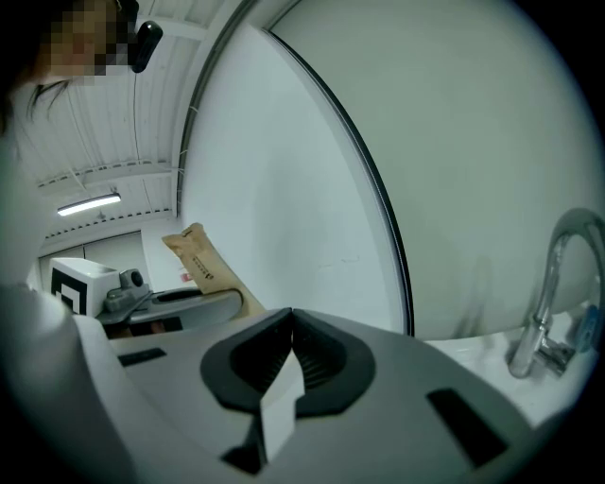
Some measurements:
### what is distance of point x=354, y=251 to the camera
Options: 15.9 cm | 26.8 cm
26.8 cm

### What's the z-distance of point x=339, y=140 from the camera?
Options: 25.4 cm | 18.0 cm
25.4 cm

### Determine whether point x=215, y=155 or point x=316, y=283 is closer to the camera.
Options: point x=316, y=283 | point x=215, y=155
point x=316, y=283

### Point x=388, y=170 or point x=424, y=194, which one's closer?
Options: point x=388, y=170 | point x=424, y=194
point x=424, y=194

